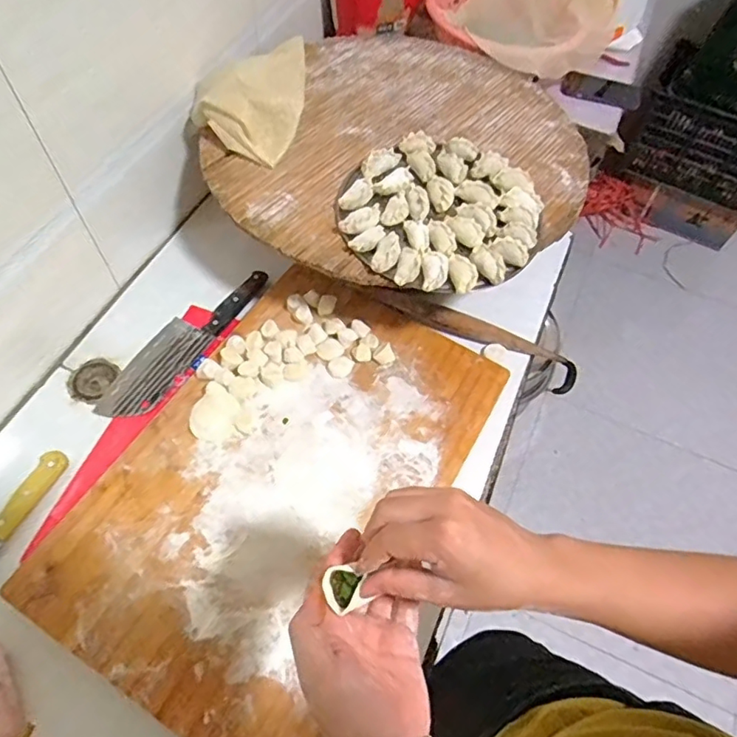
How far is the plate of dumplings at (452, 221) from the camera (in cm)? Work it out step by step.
Edges: (335, 207), (543, 207)
Actual size ≈ 27.0 cm
Size in pixels = 543 − 335 = 208 px
Focal length ≈ 550 px
Depth = focal length × actual size ÷ size in pixels = 550 × 27.0 ÷ 208 = 71.4 cm
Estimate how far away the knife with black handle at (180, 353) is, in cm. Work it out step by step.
Edges: (253, 271), (117, 417)
Actual size ≈ 28.6 cm
Size in pixels = √((253 − 117)² + (417 − 271)²) = 200 px
Depth = focal length × actual size ÷ size in pixels = 550 × 28.6 ÷ 200 = 78.7 cm
